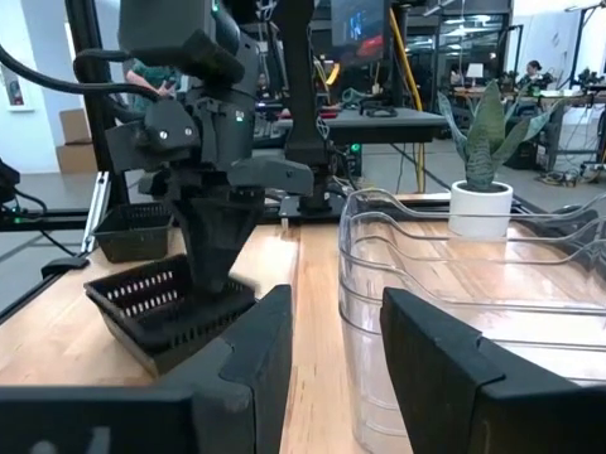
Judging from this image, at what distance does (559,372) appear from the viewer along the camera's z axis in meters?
0.362

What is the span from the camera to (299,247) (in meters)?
0.645

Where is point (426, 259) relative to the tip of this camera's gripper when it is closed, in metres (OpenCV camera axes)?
(0.169, 0.028, 0.488)

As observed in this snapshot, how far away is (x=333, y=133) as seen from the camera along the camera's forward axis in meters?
1.062

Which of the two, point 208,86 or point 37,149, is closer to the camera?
point 208,86

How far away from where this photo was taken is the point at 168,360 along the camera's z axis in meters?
0.310

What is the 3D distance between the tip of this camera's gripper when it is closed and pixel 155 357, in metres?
0.241

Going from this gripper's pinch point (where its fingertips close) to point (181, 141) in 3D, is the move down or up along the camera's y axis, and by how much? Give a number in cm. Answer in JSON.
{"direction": "up", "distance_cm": 7.9}

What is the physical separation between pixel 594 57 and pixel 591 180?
1.221 metres

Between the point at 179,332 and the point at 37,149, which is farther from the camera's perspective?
the point at 37,149

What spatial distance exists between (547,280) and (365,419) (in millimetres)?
349

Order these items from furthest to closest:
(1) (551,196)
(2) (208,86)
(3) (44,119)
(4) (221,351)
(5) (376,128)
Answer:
(3) (44,119) > (1) (551,196) > (5) (376,128) > (2) (208,86) > (4) (221,351)

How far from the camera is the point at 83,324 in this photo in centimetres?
45.4

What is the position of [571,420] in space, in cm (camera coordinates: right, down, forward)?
(2.9, 2.1, 4.3)

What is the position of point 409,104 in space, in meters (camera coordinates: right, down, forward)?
(0.349, -0.403, 1.339)

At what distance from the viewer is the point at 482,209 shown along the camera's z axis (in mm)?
647

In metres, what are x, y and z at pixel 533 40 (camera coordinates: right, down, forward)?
(2.402, -1.941, 4.234)

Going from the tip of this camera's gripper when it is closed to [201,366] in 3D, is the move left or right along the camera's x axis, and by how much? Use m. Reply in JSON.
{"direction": "left", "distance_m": 0.026}

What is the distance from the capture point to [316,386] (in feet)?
1.167

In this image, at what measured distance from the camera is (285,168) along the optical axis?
27.9 centimetres

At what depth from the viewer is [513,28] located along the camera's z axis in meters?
4.253

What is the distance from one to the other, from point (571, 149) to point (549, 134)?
0.232 metres

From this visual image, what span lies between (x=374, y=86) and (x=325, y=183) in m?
0.728

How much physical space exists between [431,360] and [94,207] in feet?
2.393

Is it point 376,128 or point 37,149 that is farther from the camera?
point 37,149

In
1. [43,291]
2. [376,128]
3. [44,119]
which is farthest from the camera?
[44,119]

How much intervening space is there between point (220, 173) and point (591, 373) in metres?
0.367
